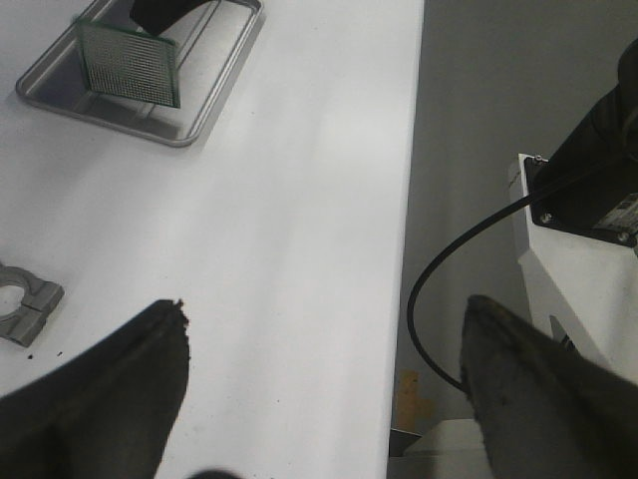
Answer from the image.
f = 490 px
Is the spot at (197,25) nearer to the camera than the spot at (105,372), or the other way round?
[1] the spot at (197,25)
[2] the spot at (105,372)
2
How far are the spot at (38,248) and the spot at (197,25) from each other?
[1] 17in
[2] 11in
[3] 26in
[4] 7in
2
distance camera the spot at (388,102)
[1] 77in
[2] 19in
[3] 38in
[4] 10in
2
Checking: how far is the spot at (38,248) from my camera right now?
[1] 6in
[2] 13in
2
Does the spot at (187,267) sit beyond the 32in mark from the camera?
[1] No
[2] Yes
1
